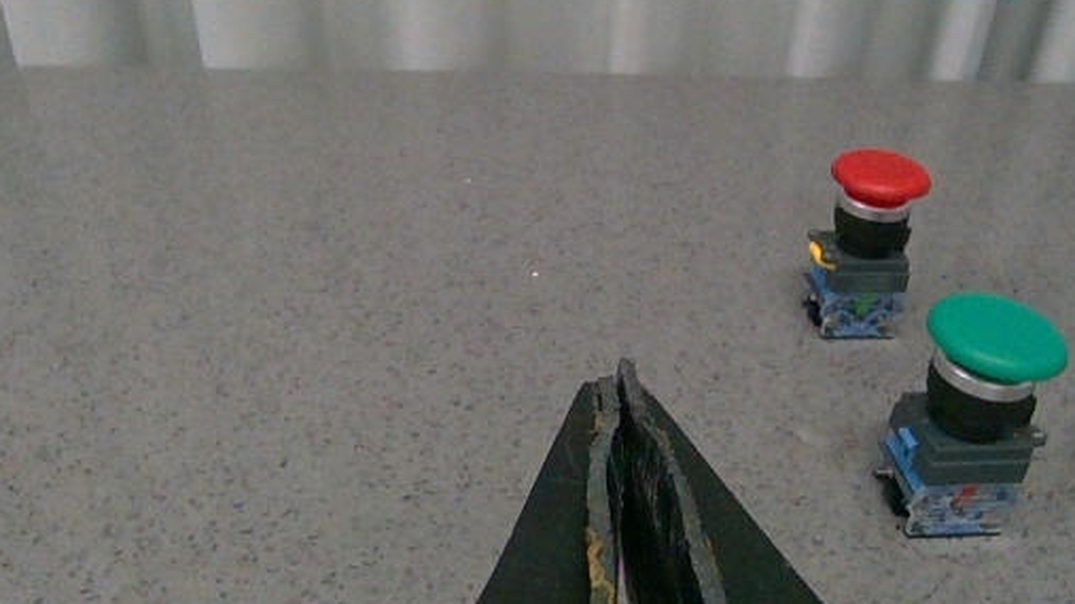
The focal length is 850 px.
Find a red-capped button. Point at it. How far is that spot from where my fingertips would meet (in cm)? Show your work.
Where the fingertips would meet: pixel (606, 374), depth ≈ 10.2 cm
Red-capped button: pixel (876, 176), depth ≈ 33.5 cm
Forward = object depth - fingertip depth = 33.5 - 10.2 = 23.3 cm
Right of the fingertips ≈ 13.1 cm
Down from the fingertips ≈ -3.6 cm
Total distance = sqrt(forward^2 + right^2 + down^2) = sqrt(23.3^2 + 13.1^2 + (-3.6)^2) = 27.0 cm
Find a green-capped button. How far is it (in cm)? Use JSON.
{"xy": [984, 333], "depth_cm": 24.6}
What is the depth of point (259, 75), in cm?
66.7
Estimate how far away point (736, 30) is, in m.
0.658
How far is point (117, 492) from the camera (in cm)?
28.7
